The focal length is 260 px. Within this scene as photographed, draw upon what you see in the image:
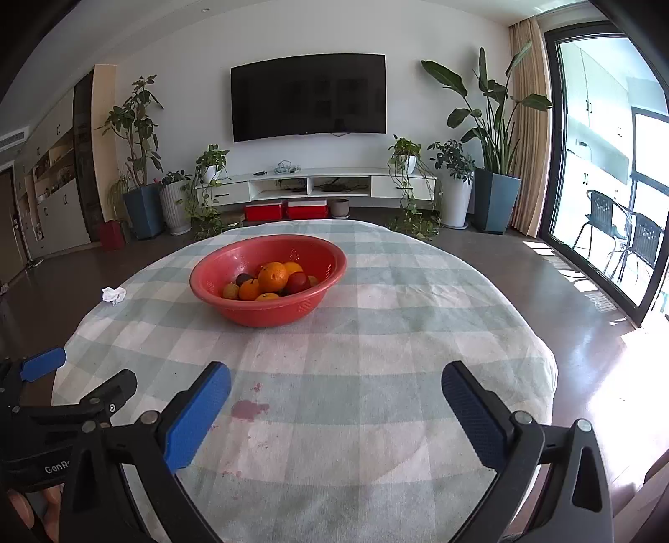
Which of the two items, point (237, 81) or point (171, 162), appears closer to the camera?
point (237, 81)

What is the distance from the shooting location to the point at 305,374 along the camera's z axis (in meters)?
0.231

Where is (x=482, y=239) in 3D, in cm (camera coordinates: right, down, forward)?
(119.4, -41.0, 181.3)

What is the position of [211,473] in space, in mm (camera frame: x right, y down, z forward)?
(-93, 139, 140)

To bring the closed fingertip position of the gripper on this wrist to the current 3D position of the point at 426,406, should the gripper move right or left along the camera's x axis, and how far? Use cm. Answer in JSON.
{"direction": "right", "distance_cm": 7.7}

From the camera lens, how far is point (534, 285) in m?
1.242

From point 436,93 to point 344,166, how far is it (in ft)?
3.652

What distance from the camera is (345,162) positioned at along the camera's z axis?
81.94 inches

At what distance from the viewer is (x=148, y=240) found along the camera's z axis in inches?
80.50

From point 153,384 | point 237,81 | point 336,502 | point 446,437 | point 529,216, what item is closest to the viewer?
point 336,502

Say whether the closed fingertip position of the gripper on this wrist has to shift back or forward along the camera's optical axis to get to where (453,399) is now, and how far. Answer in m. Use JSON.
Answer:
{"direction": "back", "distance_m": 0.036}

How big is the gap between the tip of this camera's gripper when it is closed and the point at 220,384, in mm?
60

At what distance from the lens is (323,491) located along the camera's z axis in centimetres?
13.6

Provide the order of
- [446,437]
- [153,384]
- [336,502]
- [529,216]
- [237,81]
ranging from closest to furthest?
[336,502]
[446,437]
[153,384]
[237,81]
[529,216]

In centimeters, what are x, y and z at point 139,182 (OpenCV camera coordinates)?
(-199.7, -110.2, 188.1)

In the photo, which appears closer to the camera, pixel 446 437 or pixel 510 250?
pixel 446 437

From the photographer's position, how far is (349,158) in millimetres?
2063

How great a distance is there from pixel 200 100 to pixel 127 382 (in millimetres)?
2660

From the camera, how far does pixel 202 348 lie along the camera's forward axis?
0.257 m

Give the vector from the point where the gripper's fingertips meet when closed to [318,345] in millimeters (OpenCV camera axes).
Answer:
(-18, 21, 133)

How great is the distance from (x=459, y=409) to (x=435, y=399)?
0.418 ft

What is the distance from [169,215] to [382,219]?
1940 mm

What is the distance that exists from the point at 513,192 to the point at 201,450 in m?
2.402

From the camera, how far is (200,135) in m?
1.854

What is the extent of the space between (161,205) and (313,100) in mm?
1757

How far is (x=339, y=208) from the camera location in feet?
6.869

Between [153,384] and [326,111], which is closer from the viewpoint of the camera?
[153,384]
